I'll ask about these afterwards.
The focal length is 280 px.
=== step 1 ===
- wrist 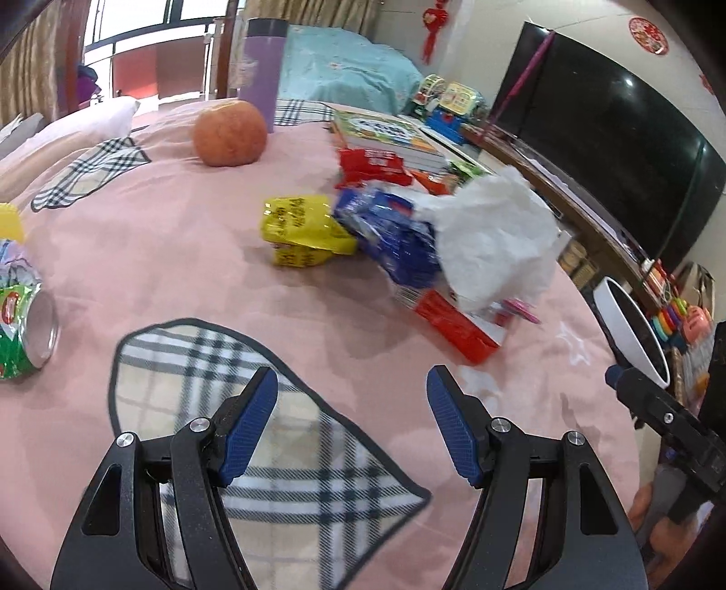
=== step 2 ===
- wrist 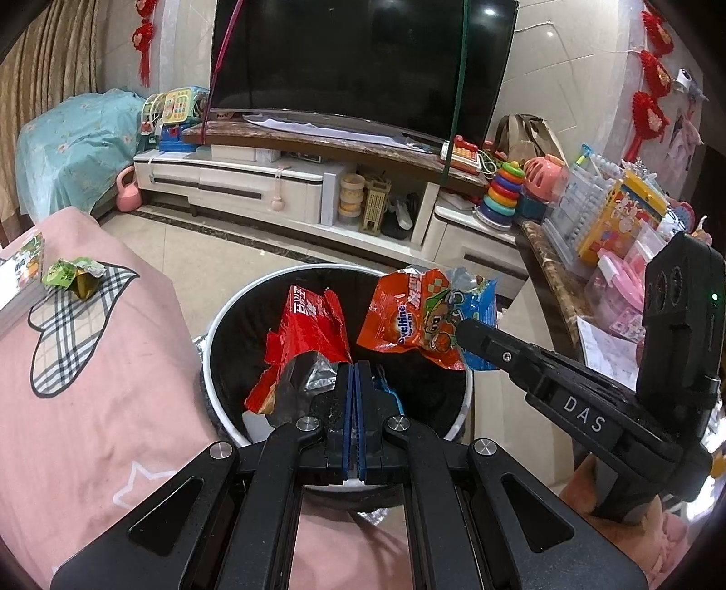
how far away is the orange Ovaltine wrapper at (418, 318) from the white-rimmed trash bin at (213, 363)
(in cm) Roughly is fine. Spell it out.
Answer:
Fourteen centimetres.
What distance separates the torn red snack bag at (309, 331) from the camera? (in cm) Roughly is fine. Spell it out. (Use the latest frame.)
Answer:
Twelve centimetres.
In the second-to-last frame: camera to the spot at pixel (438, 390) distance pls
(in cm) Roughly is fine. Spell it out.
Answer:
Ten centimetres.
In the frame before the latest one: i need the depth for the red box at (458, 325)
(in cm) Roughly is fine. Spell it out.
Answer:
Eighteen centimetres.
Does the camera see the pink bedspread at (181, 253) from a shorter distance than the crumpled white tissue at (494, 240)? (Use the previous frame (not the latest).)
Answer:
No.
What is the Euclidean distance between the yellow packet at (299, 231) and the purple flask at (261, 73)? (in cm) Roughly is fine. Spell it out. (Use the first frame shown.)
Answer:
Thirty centimetres.
